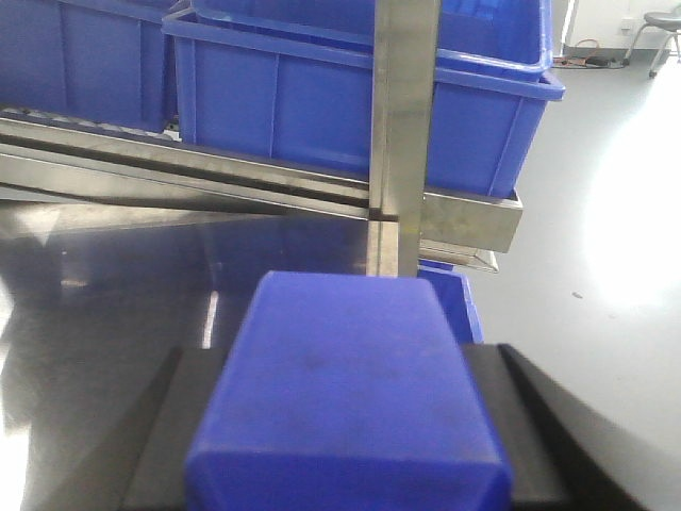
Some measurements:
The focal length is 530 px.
<question>So which is further, point (x=476, y=329) or point (x=27, y=231)?</question>
<answer>point (x=476, y=329)</answer>
<question>In this picture, how far from the camera is point (x=385, y=336), in meters? Number only.</question>
<answer>0.093</answer>
<question>How far does the camera sit from point (x=63, y=103), in meters? Number only.</question>
<answer>0.719</answer>
<question>What's the depth of point (x=26, y=287) in this frame, in meters? Number only.</question>
<answer>0.496</answer>
<question>How far back from the lens is point (x=273, y=72), in meters? Number only.</question>
<answer>0.626</answer>
<question>What's the depth of point (x=98, y=357) in this frame, in meters? Number only.</question>
<answer>0.417</answer>
<question>How far is point (x=63, y=103) to point (x=273, y=72), in meters? Number only.</question>
<answer>0.311</answer>
